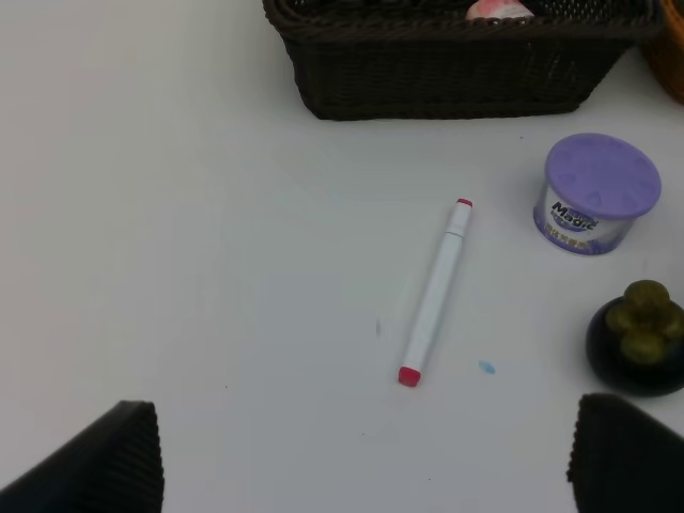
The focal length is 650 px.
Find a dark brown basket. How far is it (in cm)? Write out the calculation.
Location: (371, 59)
Opposite edges: (292, 59), (616, 59)
Size in pixels = 616 - 292 = 324 px
Actual size: about 30.0 cm
Depth = focal length * actual size / size in pixels = 650 * 30.0 / 324 = 60.2 cm
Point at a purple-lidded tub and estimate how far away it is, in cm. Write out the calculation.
Location: (602, 186)
Opposite edges: (578, 252), (616, 139)
Size in pixels = sqrt((616 - 578)^2 + (252 - 139)^2) = 119 px
Actual size: about 10.3 cm
Depth = focal length * actual size / size in pixels = 650 * 10.3 / 119 = 56.3 cm
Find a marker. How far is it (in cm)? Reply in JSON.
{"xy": [425, 325], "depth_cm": 52.7}
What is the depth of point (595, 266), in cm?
59.0
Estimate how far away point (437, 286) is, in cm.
54.9
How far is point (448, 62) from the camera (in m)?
0.598
